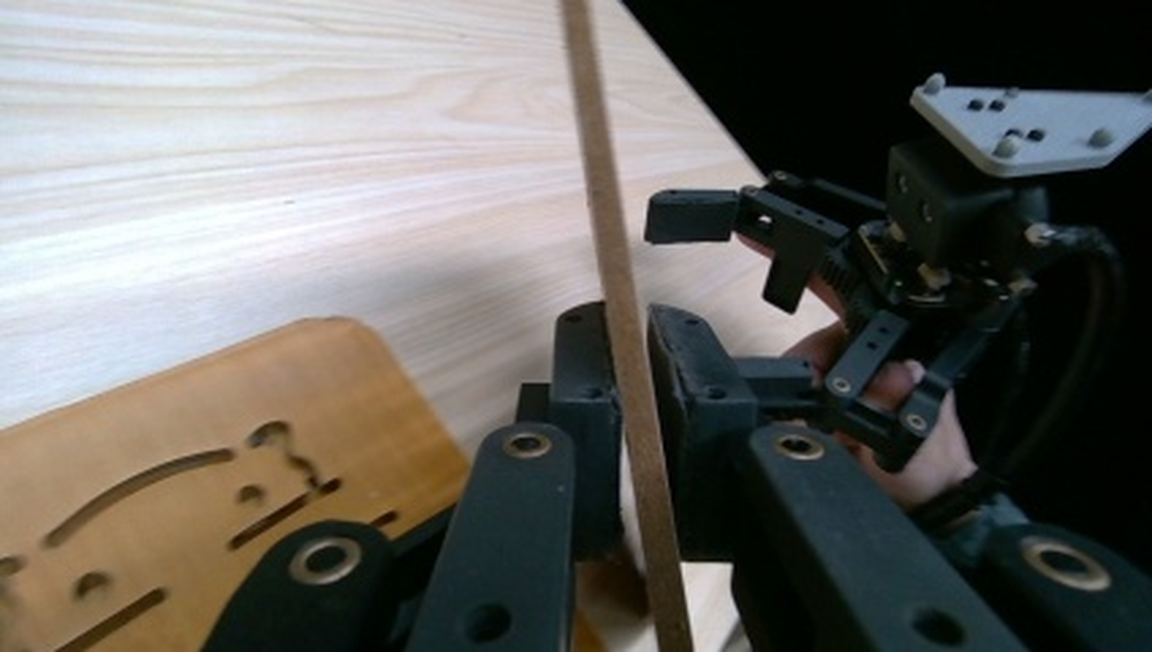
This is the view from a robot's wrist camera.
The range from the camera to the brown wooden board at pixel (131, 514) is 0.118 m.
